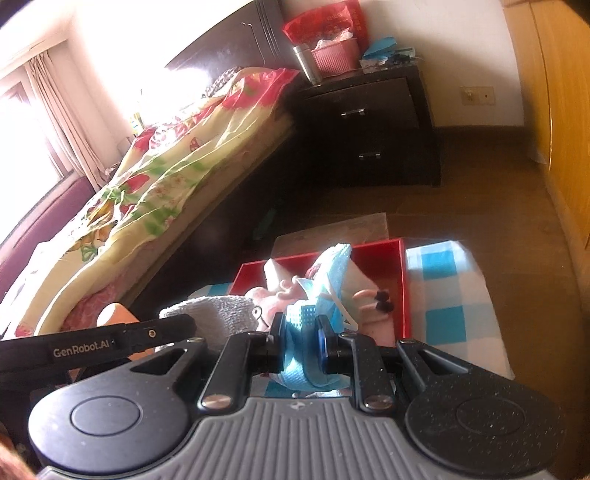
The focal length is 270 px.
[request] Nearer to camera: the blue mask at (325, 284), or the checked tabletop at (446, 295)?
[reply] the blue mask
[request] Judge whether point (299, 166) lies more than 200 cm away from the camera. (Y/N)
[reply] N
